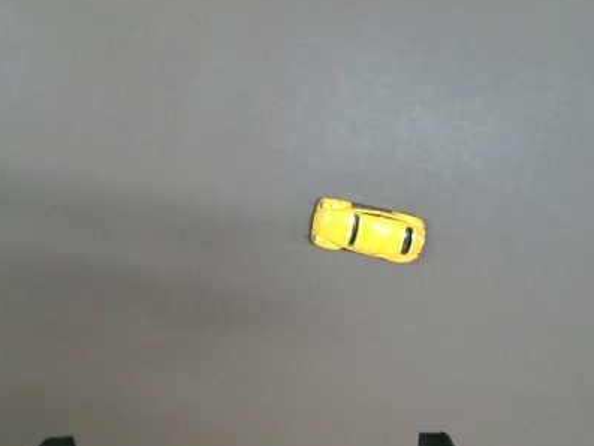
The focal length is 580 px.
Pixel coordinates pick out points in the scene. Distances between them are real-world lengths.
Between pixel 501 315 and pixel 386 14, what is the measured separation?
1.018ft

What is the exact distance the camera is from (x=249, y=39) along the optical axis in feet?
1.80

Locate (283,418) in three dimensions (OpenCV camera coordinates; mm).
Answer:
(-14, 199, 585)

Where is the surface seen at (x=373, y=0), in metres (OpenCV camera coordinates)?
(0.071, -0.207, 0.543)

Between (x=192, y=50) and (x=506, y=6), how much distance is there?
0.974ft

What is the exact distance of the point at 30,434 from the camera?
23.29 inches

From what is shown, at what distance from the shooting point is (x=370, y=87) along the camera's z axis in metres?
0.55

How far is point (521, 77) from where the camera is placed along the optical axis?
547mm

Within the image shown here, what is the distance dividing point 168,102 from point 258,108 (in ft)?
0.28

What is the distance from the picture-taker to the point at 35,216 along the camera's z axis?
570mm

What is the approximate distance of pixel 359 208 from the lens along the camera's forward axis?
0.54 metres

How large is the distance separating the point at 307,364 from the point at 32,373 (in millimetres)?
283

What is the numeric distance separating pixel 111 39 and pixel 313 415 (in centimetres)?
41.9

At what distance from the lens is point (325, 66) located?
55.0cm

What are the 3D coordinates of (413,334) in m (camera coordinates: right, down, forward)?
(0.115, 0.111, 0.574)

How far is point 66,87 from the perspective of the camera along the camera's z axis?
55.6cm

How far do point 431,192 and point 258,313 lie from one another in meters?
0.21

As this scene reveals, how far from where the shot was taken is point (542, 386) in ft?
1.89
